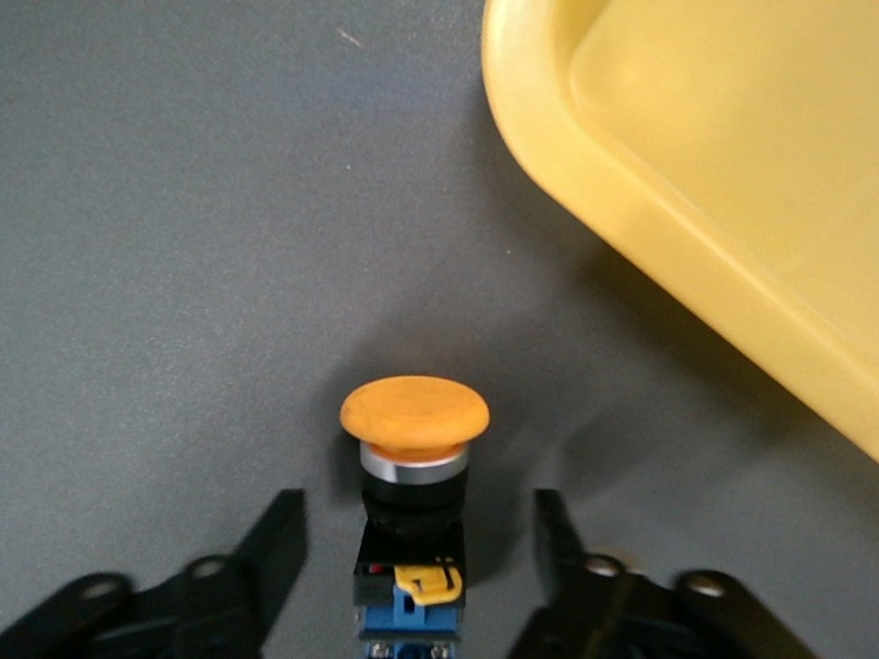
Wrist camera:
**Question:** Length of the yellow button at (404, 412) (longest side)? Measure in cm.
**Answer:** Approx. 3.7 cm

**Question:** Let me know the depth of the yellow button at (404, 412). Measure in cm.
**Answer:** Approx. 13.2 cm

